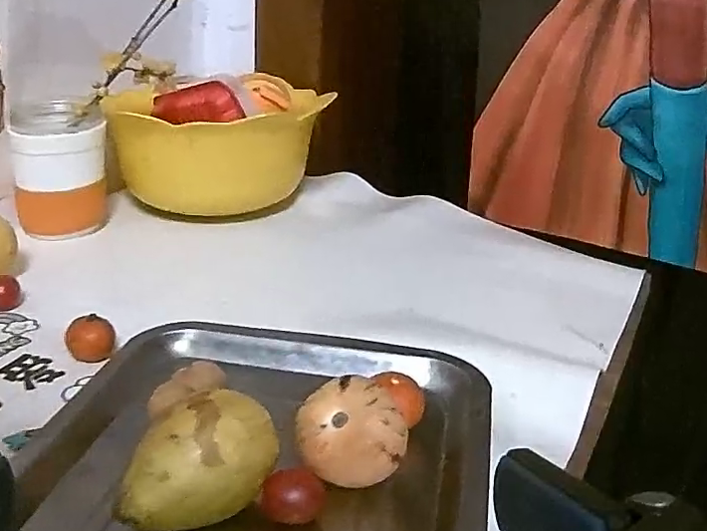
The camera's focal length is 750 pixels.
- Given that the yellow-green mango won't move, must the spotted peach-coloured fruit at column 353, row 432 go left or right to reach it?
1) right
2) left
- 2
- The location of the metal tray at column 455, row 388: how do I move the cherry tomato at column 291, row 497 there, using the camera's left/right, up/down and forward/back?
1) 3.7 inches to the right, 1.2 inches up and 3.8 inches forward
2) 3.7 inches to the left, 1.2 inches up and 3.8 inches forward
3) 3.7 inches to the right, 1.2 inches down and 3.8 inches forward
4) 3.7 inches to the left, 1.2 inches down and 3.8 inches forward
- 1
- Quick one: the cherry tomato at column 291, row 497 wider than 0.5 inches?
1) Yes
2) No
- 1
